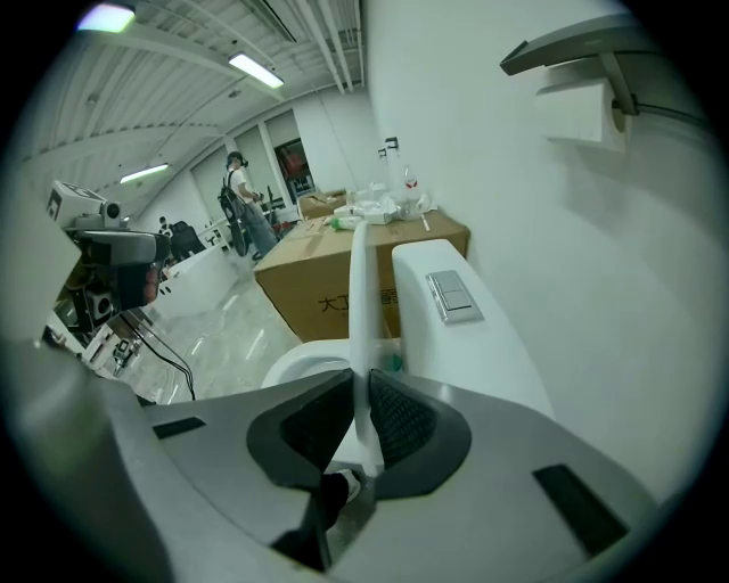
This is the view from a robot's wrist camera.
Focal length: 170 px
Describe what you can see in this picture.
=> A gripper holds its jaws around the raised edge of a white toilet seat or lid, with a cluttered cardboard box behind it and a person wearing a backpack standing farther back in a bright indoor workspace.
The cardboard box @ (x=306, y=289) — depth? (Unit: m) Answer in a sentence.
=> It's roughly 0.66 m from the lens.
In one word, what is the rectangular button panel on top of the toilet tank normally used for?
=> Flushing
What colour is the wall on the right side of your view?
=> The wall is white.
